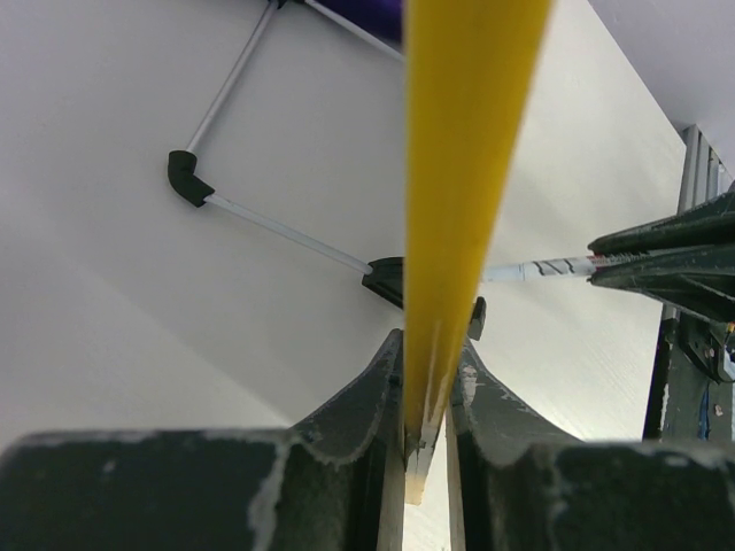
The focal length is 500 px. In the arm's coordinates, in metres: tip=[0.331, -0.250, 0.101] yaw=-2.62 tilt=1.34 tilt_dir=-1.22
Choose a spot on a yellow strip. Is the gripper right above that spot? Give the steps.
Yellow strip: pixel (470, 37)
Spot straight below the gripper: (300, 389)
Offset right in the image ≈ -0.065 m (measured in the arm's xy plane; from this camera angle, the point appears right of the landing spot)
Offset up in the image ≈ -0.010 m (measured in the arm's xy plane; from this camera angle, the point appears above the landing spot)
Image right, in the arm's axes = (cos(yaw), sin(yaw)) = (cos(-2.62), sin(-2.62)) = (-0.867, -0.498)
Image up, in the arm's axes = (-sin(yaw), cos(yaw)) = (0.498, -0.867)
Move = offset right × image right + offset up × image up = -0.065 × (-0.867, -0.498) + (-0.010) × (0.498, -0.867) = (0.051, 0.041) m
Goal = tip + move = (0.331, -0.250) + (0.051, 0.041) = (0.382, -0.209) m
Distance to move = √(0.051² + 0.041²) = 0.065 m
Lined up (within 0.02 m)? 0.065 ≥ 0.02, so no
